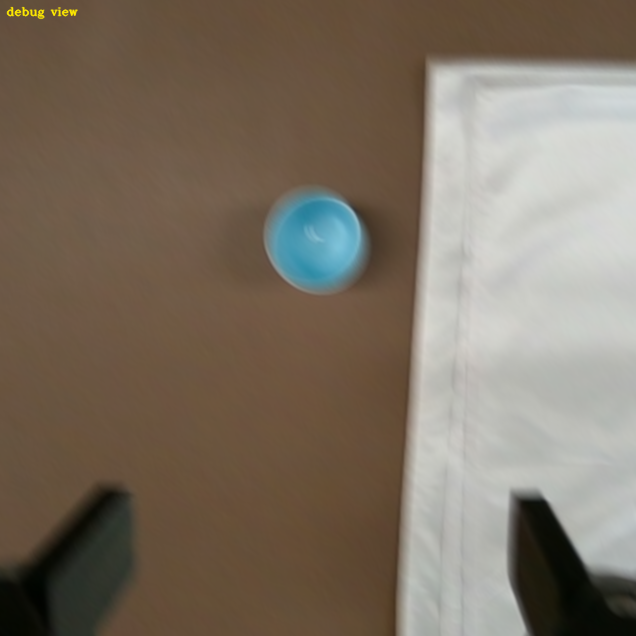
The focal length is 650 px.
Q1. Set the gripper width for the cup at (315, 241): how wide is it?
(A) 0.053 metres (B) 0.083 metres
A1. B

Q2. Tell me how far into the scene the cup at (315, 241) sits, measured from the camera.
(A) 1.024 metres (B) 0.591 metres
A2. B

